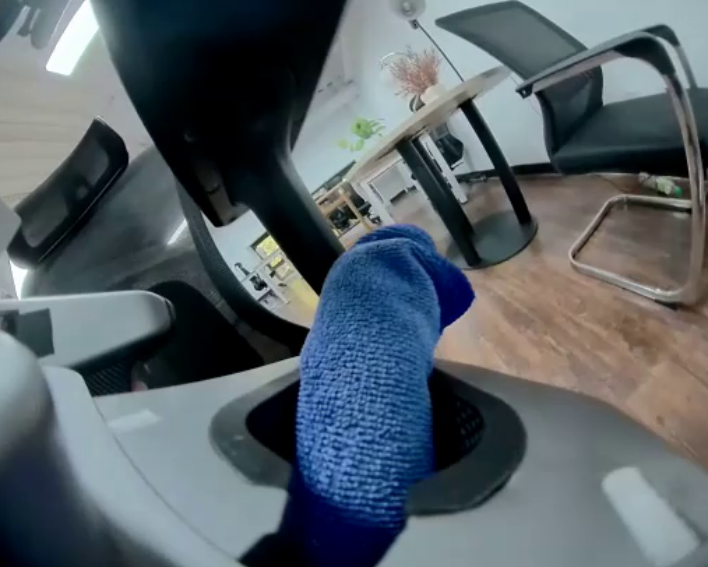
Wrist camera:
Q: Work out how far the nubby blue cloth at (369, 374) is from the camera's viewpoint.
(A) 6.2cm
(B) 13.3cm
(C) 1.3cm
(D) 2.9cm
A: (A)
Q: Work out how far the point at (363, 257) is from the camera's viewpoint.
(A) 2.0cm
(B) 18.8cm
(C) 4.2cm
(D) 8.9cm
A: (D)
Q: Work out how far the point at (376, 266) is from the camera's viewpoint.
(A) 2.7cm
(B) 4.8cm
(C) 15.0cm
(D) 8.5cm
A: (D)
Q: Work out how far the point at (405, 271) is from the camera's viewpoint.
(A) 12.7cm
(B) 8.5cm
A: (B)
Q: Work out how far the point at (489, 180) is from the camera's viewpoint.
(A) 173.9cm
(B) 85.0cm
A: (A)
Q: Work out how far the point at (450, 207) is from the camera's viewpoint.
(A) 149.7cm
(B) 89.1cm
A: (B)
